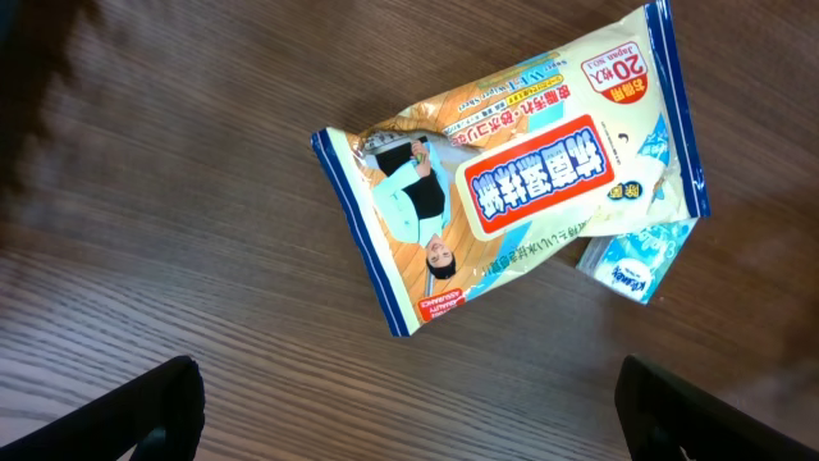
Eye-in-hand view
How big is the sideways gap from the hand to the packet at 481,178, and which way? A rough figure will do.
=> 4 cm right
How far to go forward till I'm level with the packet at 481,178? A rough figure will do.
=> 16 cm
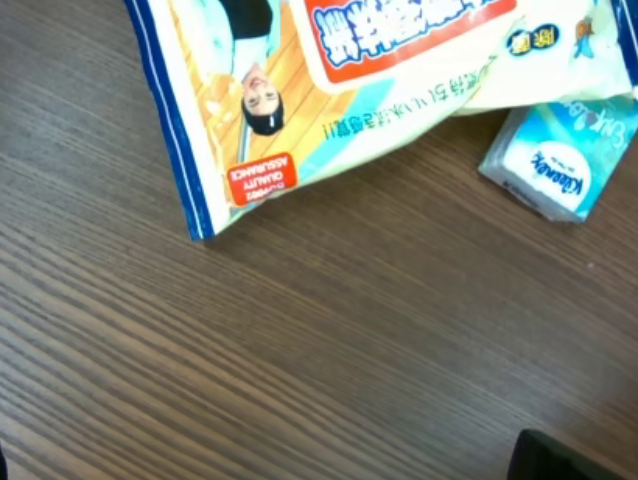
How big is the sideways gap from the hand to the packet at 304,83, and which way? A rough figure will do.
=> 2 cm right
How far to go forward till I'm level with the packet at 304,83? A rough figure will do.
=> 15 cm
